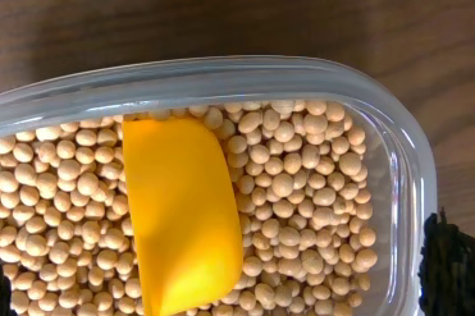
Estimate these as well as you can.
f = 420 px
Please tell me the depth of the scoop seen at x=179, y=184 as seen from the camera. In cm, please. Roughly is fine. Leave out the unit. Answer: 13
